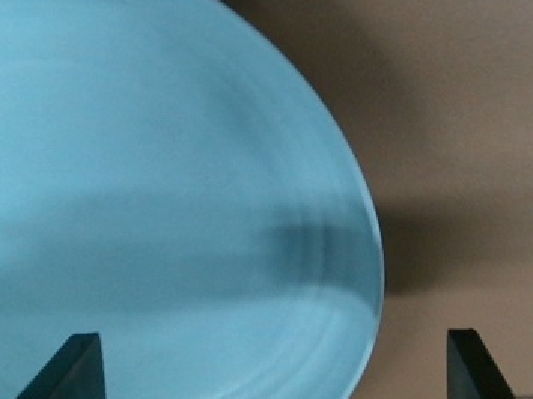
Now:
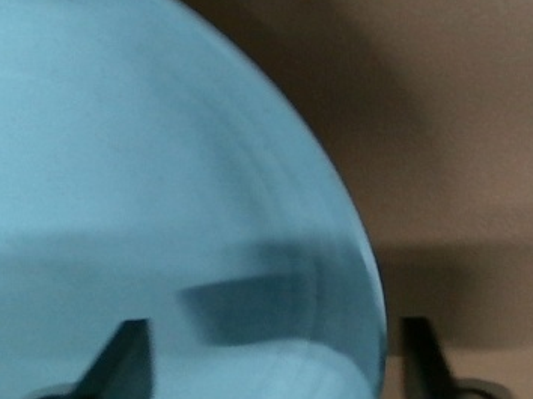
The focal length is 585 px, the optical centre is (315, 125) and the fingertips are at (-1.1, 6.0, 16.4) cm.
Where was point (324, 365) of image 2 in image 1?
[331, 306]
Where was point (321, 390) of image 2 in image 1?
[329, 329]
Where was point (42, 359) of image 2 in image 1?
[82, 312]
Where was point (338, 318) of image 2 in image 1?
[343, 267]
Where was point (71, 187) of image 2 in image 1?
[115, 161]
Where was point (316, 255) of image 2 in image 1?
[325, 214]
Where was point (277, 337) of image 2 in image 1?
[290, 285]
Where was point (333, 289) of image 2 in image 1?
[339, 243]
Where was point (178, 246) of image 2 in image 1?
[205, 208]
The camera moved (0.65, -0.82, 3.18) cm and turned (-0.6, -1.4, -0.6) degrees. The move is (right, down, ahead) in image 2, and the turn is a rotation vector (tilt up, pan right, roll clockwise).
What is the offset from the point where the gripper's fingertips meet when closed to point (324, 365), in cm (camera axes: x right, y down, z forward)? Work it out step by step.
Same point in image 1: (331, 306)
Lens distortion: small
Without the rotation = (331, 306) rotated by (0.6, 1.4, 0.6) degrees = (343, 300)
Parallax in y = 300 - 365 = -65 px
Pixels from centre = 300 - 125 = 175 px
Depth = (focal length · move down - pixels from centre · move ahead) / parallax = (585 · (-0.82) - 175 · 3.18) / (-65) = (-479.7 - 556.5) / (-65) = -1036.2 / (-65) = 15.9 cm
Right of the camera = (x - centre x) · depth / focal length = (324 - 315) · 15.9 / 585 = 0.2 cm
Down from the camera = (y - centre y) · depth / focal length = (365 - 125) · 15.9 / 585 = 6.5 cm
Offset = (right, down, depth) - fingertips = (0.2, 6.5, 15.9) - (-1.1, 6.0, 16.4) = (1.3, 0.5, -0.5) cm
Between the fingers? yes
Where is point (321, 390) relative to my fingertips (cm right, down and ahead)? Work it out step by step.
Same point in image 1: (329, 329)
Lens distortion: small
Without the rotation = (329, 329) rotated by (0.6, 1.4, 0.6) degrees = (341, 323)
Parallax in y = 323 - 390 = -67 px
Pixels from centre = 323 - 125 = 198 px
Depth = (focal length · move down - pixels from centre · move ahead) / parallax = (585 · (-0.82) - 198 · 3.18) / (-67) = (-479.7 - 629.64) / (-67) = -1109.34 / (-67) = 16.6 cm
Right of the camera = (x - centre x) · depth / focal length = (321 - 315) · 16.6 / 585 = 0.2 cm
Down from the camera = (y - centre y) · depth / focal length = (390 - 125) · 16.6 / 585 = 7.5 cm
Offset = (right, down, depth) - fingertips = (0.2, 7.5, 16.6) - (-1.1, 6.0, 16.4) = (1.3, 1.5, 0.2) cm
Between the fingers? maybe
